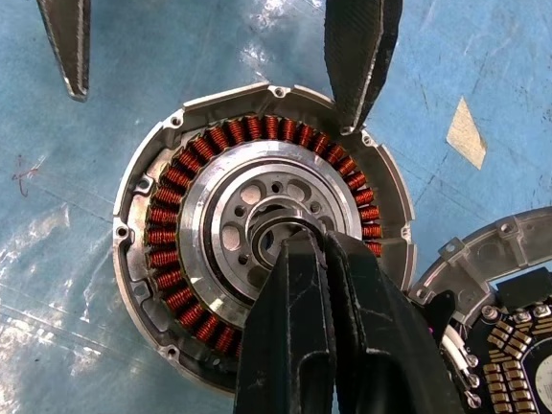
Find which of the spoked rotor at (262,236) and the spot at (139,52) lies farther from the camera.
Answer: It's the spot at (139,52).
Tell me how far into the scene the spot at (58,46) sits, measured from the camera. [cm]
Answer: Depth: 7.7 centimetres.
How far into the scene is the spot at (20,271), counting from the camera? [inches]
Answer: About 4.6 inches.
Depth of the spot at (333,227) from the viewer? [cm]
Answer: Around 11.8 centimetres.
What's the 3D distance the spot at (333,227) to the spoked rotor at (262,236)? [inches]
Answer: approx 1.0 inches
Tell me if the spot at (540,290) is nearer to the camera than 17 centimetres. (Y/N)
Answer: Y
